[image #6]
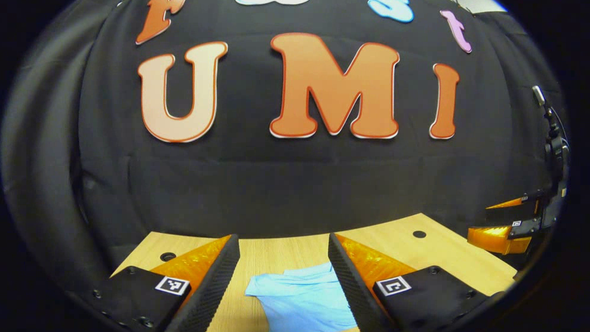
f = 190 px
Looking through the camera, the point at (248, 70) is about 16.2 in away.
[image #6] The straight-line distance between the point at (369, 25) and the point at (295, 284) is 32.4 in.
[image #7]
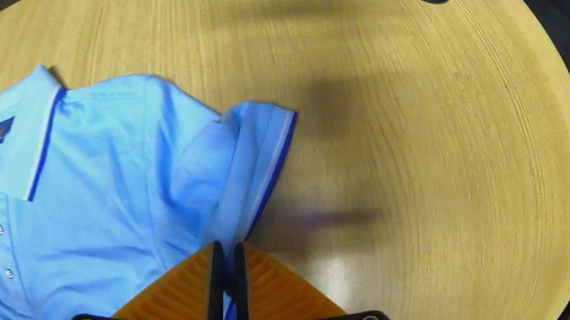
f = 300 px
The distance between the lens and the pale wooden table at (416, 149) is 6.7 in.
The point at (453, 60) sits 7.1 in from the camera.
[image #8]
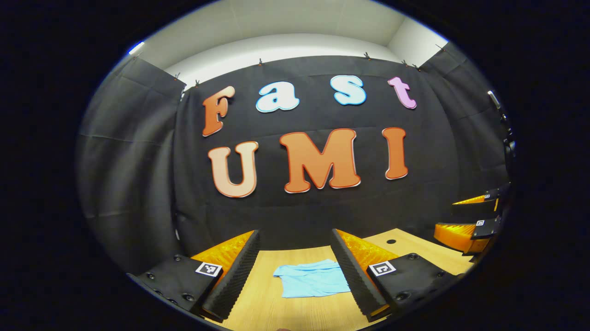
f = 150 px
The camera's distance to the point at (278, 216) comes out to 27.7 in.
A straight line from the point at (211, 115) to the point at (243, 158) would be 17.2 in long.
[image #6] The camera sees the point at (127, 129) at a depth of 17.0 in.
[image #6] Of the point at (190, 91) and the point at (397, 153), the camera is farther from the point at (397, 153).
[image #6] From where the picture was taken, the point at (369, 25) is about 15.0 in away.
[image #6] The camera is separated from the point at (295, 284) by 15.3 in.
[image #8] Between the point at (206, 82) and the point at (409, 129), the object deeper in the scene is the point at (206, 82).
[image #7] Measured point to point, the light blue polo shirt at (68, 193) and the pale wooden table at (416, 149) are 9.0 in apart.
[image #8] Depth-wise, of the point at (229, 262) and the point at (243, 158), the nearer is the point at (229, 262).
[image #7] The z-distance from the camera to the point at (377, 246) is 6.4 in.
